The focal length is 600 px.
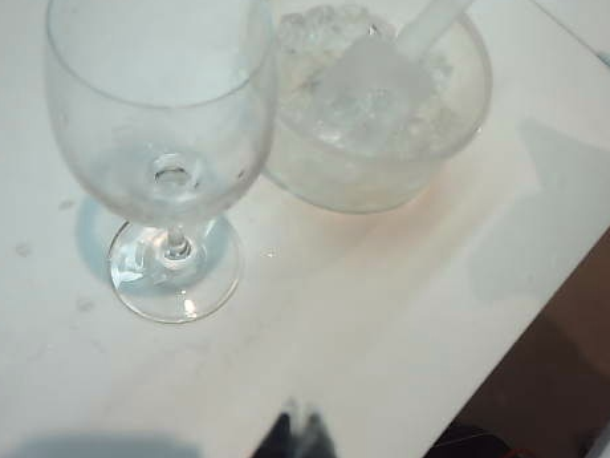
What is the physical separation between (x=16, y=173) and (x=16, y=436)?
147mm

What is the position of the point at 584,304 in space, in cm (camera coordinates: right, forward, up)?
(61.5, 129.7, -16.8)

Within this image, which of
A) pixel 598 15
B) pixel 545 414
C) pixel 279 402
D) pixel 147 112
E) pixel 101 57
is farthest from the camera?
pixel 545 414

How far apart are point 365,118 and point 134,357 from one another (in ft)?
0.609

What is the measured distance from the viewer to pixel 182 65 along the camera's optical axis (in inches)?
9.14

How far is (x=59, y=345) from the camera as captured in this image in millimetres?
333

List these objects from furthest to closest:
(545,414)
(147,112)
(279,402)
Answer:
(545,414), (279,402), (147,112)

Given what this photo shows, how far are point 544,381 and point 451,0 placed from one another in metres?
1.042

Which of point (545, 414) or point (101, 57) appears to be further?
point (545, 414)

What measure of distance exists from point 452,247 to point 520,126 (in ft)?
0.400

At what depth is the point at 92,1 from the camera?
0.627 feet

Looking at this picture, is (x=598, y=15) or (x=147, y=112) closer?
(x=147, y=112)

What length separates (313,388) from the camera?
0.341m

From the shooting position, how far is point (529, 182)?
0.421 meters

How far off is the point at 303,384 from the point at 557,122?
0.278 metres

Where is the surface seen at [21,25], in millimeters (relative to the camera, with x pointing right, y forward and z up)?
(-186, 410, 134)

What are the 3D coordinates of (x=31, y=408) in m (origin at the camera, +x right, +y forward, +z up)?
(-0.135, 0.319, -0.088)

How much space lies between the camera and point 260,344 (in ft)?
1.139

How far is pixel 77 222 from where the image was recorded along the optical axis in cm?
36.1

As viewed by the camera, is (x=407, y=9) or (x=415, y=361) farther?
(x=407, y=9)

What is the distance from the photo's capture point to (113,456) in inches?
12.40

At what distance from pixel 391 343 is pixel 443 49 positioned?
18.6 cm

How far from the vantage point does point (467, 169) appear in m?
0.417
